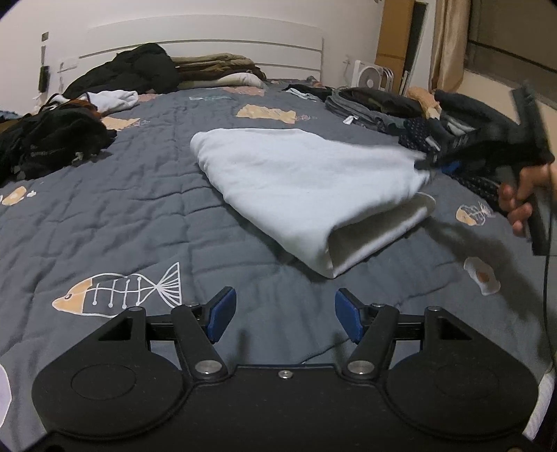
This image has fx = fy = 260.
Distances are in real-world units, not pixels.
Query: Kindly provide the distance between point (118, 333) and point (418, 62).
Result: 221.6 cm
Query: Find the depth of point (492, 247).
Result: 32.4 cm
Query: Give me the range from the camera to point (450, 75).
Result: 121.1 cm
Query: Tell me the distance from the camera to point (436, 266).
Result: 27.7 cm
Query: Which is the more distant of point (418, 62) and point (118, 333)?
Result: point (418, 62)
